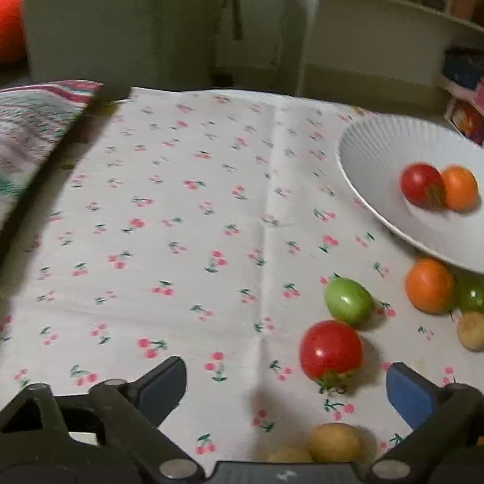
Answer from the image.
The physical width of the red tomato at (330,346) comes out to 1.4 inches.
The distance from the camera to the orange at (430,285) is 9.0 inches.
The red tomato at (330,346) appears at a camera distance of 7.4 inches.
